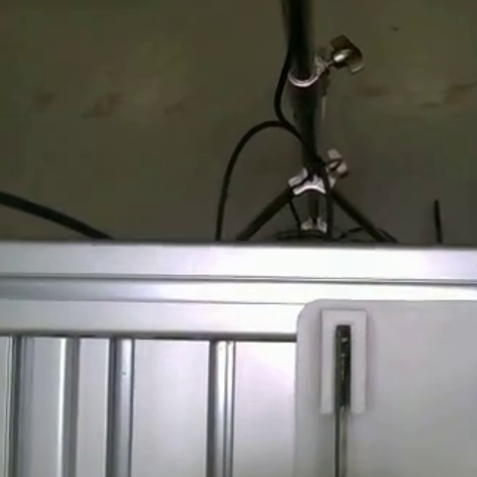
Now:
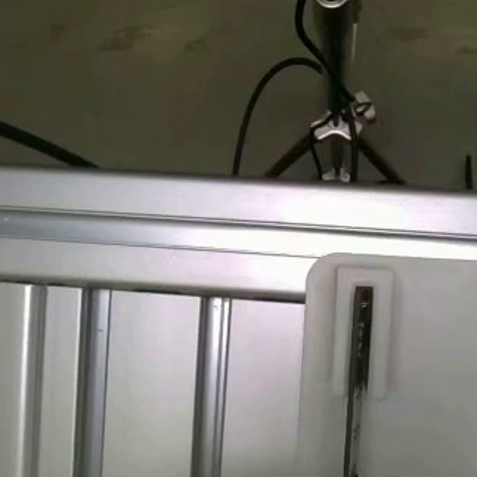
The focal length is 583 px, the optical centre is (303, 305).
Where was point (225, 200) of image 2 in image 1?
[226, 260]
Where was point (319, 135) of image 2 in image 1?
[296, 190]
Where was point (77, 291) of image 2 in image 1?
[105, 341]
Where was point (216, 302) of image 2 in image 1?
[221, 344]
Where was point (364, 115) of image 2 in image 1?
[336, 171]
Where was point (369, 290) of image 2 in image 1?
[348, 327]
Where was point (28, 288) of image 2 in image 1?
[63, 341]
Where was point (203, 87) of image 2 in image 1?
[183, 148]
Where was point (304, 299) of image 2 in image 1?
[296, 338]
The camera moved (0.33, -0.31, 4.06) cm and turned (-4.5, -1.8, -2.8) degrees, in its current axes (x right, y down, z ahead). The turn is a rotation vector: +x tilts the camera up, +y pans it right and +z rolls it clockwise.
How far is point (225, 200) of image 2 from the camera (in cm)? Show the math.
Match in image 1: (226, 260)
Lens distortion: small
Corrected for the turn = (226, 260) rotated by (4.5, 1.8, 2.8) degrees = (247, 211)
Disparity in x = 247 − 225 = 22 px
Pixels from centre = 247 − 303 = -56 px
Depth = (focal length × move right − pixels from centre × move ahead) ÷ disparity = (583 × 0.33 − (-56) × 4.06) ÷ 22 = (192.39 − (-227.36)) ÷ 22 = 419.75 ÷ 22 = 19.1 cm
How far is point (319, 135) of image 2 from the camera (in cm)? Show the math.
Match in image 1: (296, 190)
Lens distortion: small
Corrected for the turn = (296, 190) rotated by (4.5, 1.8, 2.8) degrees = (321, 142)
Disparity in y = 142 − 135 = 7 px, too small to triangulate
Depth by eye ≈ 65.6 cm
